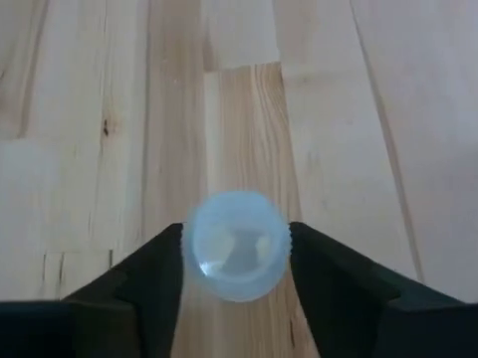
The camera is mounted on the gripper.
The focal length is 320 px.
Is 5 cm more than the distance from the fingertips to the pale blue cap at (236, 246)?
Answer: Yes
